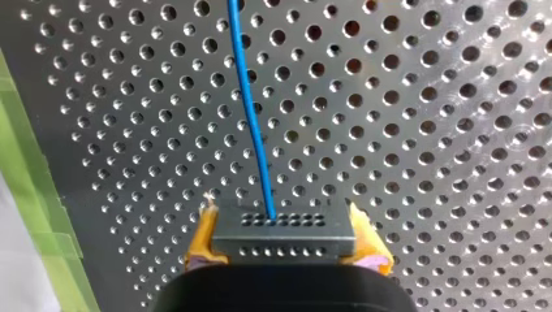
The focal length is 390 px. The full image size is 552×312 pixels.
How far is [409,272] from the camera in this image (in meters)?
0.287

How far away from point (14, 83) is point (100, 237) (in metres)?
0.129

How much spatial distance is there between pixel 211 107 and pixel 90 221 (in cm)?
14.8

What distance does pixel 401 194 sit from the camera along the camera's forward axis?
0.254 metres

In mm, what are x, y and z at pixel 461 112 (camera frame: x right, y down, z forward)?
(104, -31, 223)

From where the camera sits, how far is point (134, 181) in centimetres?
28.3

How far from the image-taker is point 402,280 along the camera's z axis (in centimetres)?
28.8

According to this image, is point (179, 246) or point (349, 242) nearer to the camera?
point (349, 242)

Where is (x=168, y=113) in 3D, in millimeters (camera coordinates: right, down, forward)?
(-72, -35, 258)

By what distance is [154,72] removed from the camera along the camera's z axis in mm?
241

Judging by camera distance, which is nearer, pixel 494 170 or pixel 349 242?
pixel 349 242

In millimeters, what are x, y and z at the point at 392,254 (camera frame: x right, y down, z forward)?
(82, 62, 279)

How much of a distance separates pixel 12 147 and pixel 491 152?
32.4 cm

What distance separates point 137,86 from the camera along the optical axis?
24.7cm

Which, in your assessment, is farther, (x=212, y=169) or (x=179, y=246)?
(x=179, y=246)

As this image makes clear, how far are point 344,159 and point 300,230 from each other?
0.476 feet

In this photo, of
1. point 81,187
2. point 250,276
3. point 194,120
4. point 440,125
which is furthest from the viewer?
point 81,187

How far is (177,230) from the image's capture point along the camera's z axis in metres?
0.300

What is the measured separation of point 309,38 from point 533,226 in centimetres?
18.5

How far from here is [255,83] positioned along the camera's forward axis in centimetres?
23.4

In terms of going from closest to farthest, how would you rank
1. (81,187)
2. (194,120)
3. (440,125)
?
1. (440,125)
2. (194,120)
3. (81,187)

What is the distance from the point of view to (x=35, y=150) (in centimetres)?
28.4

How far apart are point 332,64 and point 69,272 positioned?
28.7cm
